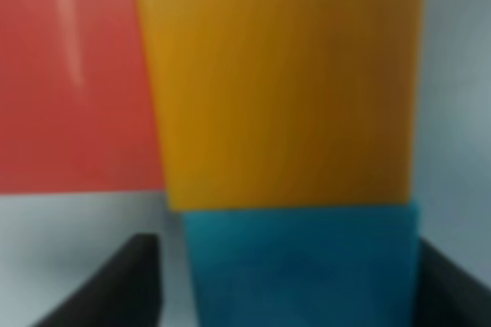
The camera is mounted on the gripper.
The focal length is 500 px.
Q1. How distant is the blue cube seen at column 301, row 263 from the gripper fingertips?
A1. 2.4 centimeters.

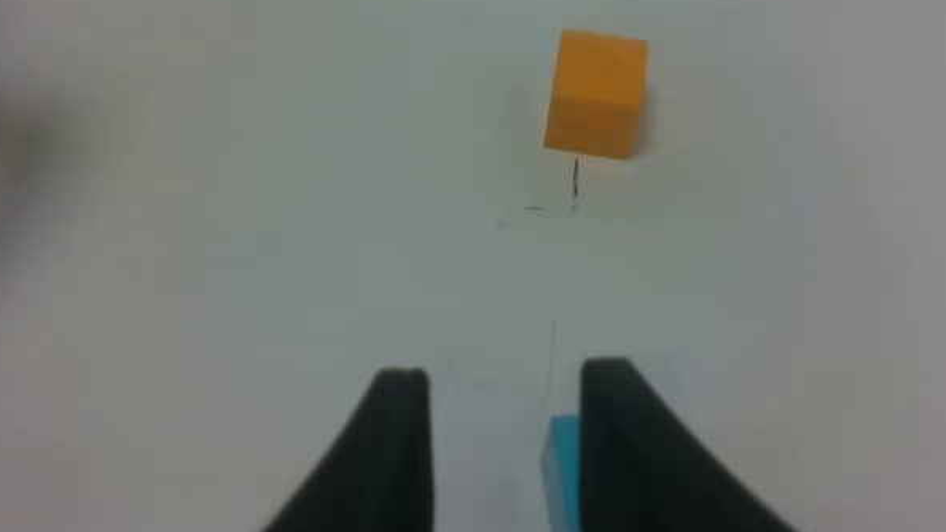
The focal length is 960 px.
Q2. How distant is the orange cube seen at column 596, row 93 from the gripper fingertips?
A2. 31.4 centimeters.

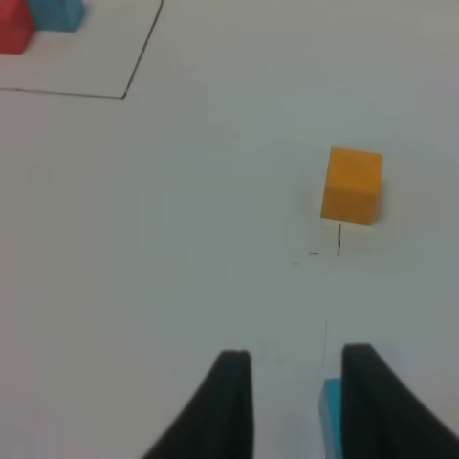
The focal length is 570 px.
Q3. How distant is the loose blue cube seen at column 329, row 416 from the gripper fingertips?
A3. 22.5 centimeters.

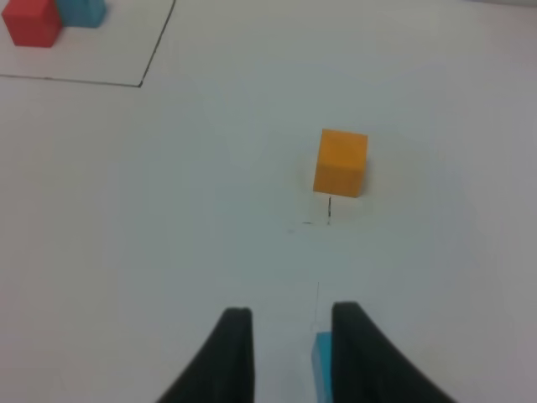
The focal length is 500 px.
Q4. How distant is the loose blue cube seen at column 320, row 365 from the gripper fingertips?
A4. 22.7 centimeters.

